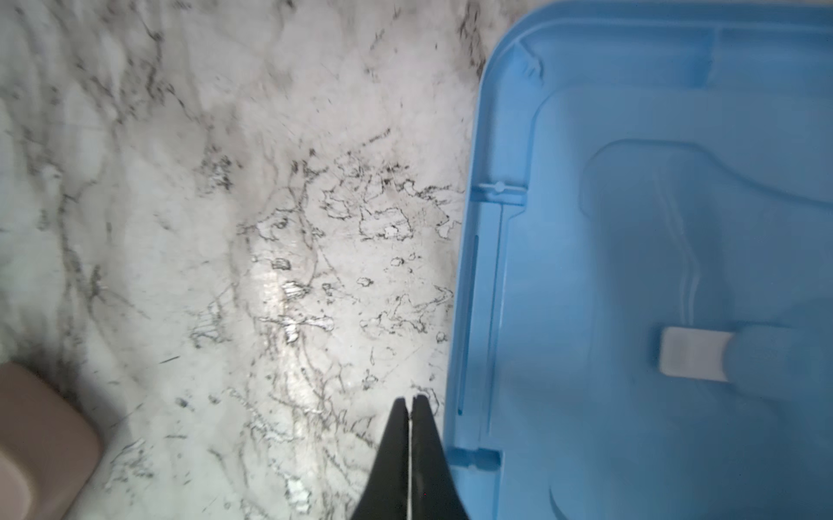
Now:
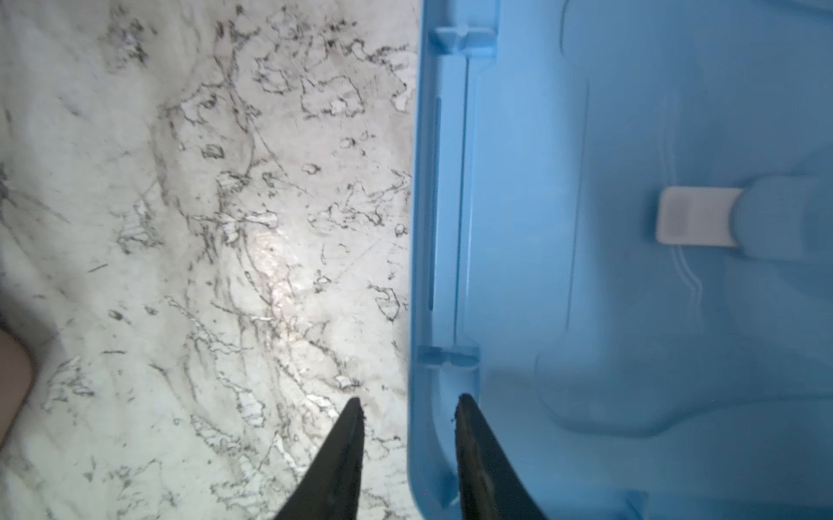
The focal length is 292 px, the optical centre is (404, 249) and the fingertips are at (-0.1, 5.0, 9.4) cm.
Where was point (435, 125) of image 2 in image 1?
[476, 255]
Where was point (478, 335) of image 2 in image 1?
[501, 441]
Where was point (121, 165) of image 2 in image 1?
[200, 272]
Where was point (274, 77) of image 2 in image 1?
[338, 206]
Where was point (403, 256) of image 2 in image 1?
[443, 360]
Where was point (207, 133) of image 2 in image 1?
[277, 248]
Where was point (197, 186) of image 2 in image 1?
[265, 292]
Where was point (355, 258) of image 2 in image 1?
[400, 360]
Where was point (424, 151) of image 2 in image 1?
[463, 276]
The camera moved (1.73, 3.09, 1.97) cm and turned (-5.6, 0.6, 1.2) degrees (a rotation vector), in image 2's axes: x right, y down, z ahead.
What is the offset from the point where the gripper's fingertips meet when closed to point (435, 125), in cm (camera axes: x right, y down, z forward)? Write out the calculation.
Match in image 1: (476, 255)
Lens distortion: small
Without the rotation = (476, 255) rotated by (5.6, -0.6, -1.2) degrees = (473, 225)
Parallax in y = 225 - 125 = 100 px
Pixels from centre = 225 - 249 = -24 px
Depth = (focal length * move down - pixels from centre * move ahead) / parallax = (292 * 3.09 - (-24) * 1.97) / 100 = (902.28 - (-47.28)) / 100 = 949.56 / 100 = 9.5 cm
Right of the camera: about 1.0 cm
Down from the camera: about -3.8 cm
Offset = (right, down, depth) - fingertips = (1.0, -3.8, 9.5) - (-0.1, 5.0, 9.4) = (1.1, -8.8, 0.1) cm
Would closing now pinch that exact spot? no
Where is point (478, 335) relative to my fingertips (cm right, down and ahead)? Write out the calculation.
Match in image 1: (501, 441)
Lens distortion: small, but non-square pixels can throw off triangulation
Depth: about 11.0 cm
Right of the camera = (x - centre x) * depth / focal length = (478 - 404) * 11.0 / 292 = 2.8 cm
Down from the camera = (y - centre y) * depth / focal length = (335 - 249) * 11.0 / 292 = 3.2 cm
Offset = (right, down, depth) - fingertips = (2.8, 3.2, 11.0) - (-0.1, 5.0, 9.4) = (2.9, -1.8, 1.6) cm
Would closing now pinch that exact spot? no
